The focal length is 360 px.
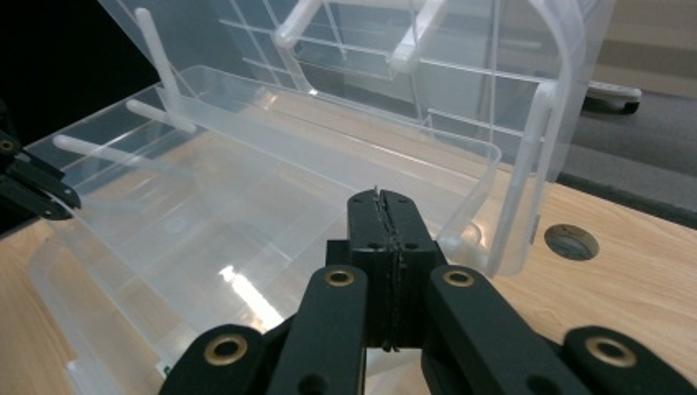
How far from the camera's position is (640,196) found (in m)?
1.20

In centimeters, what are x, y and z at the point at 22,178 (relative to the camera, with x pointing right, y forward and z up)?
(-18.4, 20.0, 1.0)

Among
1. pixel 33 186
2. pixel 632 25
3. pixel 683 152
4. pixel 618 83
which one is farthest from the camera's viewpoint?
pixel 683 152

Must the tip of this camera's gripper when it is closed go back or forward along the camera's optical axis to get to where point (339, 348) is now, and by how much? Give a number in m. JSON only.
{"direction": "back", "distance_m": 0.059}

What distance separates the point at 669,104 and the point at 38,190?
2.15 meters

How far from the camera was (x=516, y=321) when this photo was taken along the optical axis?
58 millimetres

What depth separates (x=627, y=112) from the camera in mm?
1564

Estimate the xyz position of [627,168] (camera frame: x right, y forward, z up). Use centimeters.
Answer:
(102.6, 130.2, 10.5)

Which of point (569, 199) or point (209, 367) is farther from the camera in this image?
point (569, 199)

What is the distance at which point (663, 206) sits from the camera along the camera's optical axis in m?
1.16

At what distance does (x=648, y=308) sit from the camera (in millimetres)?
307

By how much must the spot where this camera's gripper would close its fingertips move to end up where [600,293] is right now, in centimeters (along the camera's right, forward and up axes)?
(22.1, 20.9, -8.1)

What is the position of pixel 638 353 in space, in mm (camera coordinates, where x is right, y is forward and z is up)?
(44, 53, -23)

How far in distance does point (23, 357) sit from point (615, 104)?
206.4cm

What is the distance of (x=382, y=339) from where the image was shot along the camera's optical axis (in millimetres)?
84

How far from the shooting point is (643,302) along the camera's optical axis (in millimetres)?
312

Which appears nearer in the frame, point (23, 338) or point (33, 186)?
point (33, 186)

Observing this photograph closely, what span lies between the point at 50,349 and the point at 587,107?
1.96m

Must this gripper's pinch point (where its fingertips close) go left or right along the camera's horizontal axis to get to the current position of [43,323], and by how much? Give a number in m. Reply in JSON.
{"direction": "left", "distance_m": 0.313}

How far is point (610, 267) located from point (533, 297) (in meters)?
0.09

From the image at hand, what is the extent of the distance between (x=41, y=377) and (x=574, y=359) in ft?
1.38

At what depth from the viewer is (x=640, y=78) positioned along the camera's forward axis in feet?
3.58

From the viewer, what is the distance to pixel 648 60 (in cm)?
105.6

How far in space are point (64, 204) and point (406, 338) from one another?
0.24 m

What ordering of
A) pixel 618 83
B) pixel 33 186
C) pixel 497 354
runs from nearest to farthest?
pixel 497 354 < pixel 33 186 < pixel 618 83

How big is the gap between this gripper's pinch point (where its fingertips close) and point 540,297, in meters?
0.28

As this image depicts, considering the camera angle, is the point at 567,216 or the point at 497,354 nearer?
the point at 497,354
